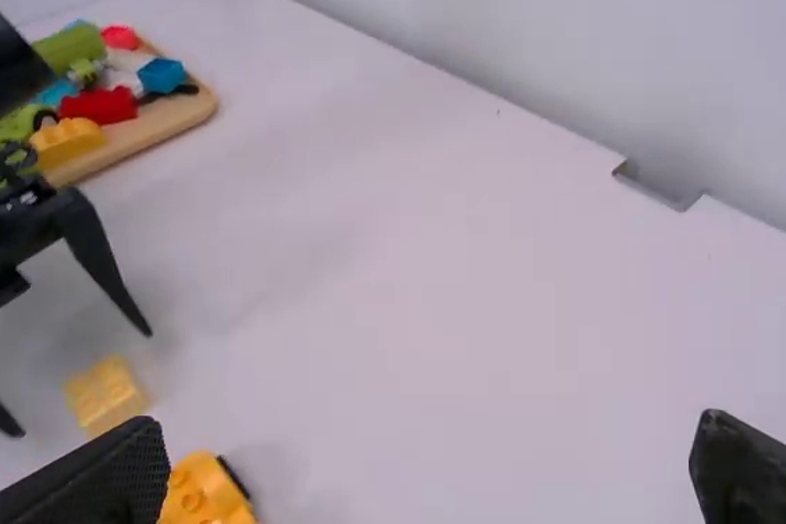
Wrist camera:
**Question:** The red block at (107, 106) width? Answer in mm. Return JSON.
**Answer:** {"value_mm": 33}

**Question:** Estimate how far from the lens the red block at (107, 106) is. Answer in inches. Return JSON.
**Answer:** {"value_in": 20.2}

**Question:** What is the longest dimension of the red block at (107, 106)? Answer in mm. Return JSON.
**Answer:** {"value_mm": 68}

